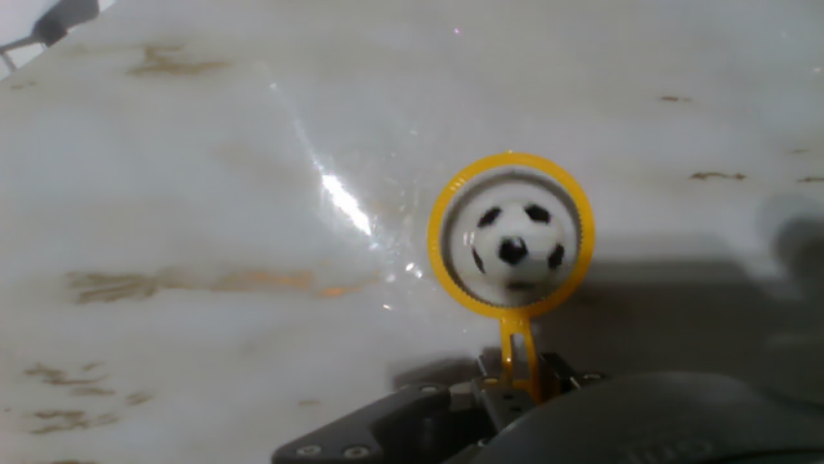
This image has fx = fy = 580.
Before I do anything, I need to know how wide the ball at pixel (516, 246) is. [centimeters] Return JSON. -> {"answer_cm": 3.7}
